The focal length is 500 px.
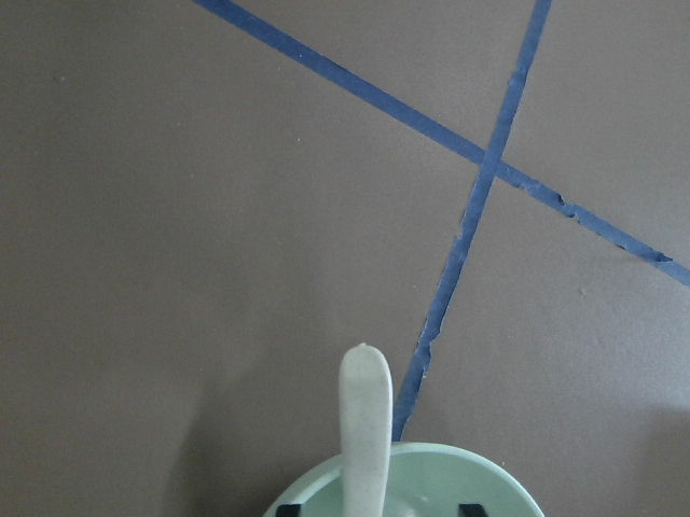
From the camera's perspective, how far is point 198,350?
21.7 cm

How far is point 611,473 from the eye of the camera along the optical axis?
27.7 centimetres

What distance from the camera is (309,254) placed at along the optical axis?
0.24 meters

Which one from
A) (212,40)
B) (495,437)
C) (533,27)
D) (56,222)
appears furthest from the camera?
(533,27)

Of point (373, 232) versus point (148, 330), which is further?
point (373, 232)

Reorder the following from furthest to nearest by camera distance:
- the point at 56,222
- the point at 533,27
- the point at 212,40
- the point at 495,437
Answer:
1. the point at 533,27
2. the point at 495,437
3. the point at 212,40
4. the point at 56,222

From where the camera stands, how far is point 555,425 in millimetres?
269

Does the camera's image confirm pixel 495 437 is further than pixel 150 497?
Yes

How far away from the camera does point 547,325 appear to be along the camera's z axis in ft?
0.90

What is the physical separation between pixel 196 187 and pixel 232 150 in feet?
0.08

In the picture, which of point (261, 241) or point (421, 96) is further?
point (421, 96)

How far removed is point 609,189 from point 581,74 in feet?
0.23

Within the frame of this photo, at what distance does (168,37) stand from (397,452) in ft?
0.68

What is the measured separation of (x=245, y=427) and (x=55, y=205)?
0.12m

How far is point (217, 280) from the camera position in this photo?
0.22 meters

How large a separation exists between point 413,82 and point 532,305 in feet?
0.44

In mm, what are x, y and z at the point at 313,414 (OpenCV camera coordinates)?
(-15, 70, 229)

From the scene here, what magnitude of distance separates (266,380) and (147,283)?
0.219 feet

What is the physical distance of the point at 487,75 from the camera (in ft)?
0.91

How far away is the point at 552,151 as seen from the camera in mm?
287

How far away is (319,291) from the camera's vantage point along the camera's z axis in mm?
236

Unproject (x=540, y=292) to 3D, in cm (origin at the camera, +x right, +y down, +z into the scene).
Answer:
(10.7, 1.7, 27.5)

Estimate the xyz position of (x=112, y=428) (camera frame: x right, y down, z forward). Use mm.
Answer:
(-95, 68, 203)
